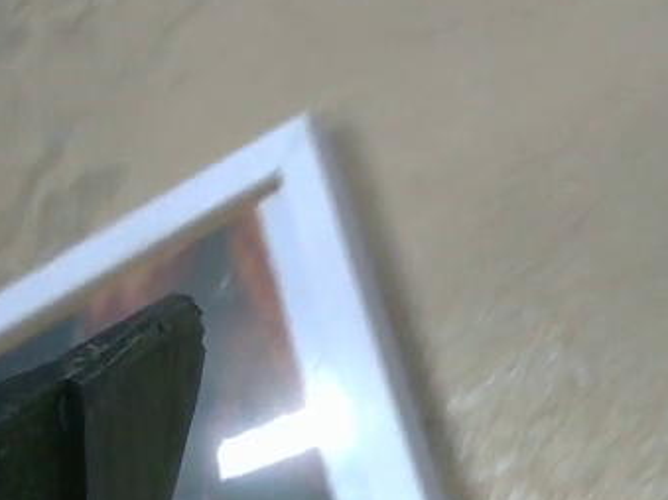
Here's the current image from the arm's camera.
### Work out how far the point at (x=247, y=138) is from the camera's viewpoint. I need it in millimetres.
about 420 mm

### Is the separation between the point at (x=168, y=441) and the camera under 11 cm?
no

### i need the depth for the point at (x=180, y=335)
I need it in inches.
about 5.6 in

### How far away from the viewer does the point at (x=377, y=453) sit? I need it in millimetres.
about 325 mm

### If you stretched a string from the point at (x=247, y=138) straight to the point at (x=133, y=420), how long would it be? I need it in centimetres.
about 30.6 cm

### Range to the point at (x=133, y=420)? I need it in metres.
about 0.124 m

